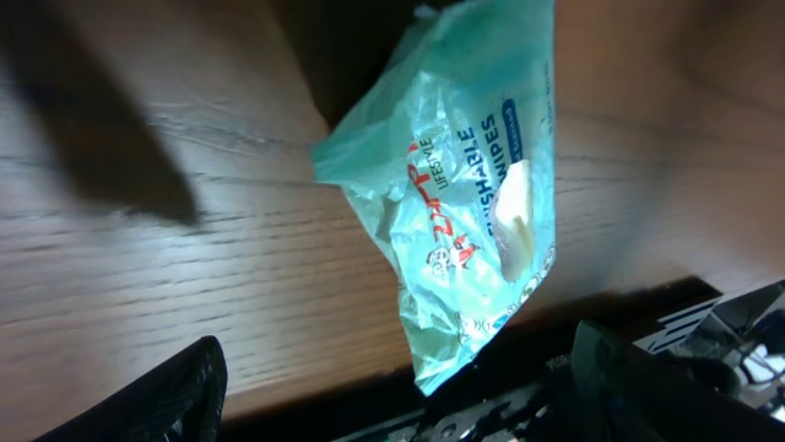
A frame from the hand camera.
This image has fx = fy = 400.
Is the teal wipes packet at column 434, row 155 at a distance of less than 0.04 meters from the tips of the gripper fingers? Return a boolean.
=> False
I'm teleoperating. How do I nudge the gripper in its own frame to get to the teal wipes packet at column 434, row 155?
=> 0.011 meters to the right / 0.046 meters up / 0.018 meters forward
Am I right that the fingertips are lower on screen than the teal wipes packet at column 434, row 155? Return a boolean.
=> True
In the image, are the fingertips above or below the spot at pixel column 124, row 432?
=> Above
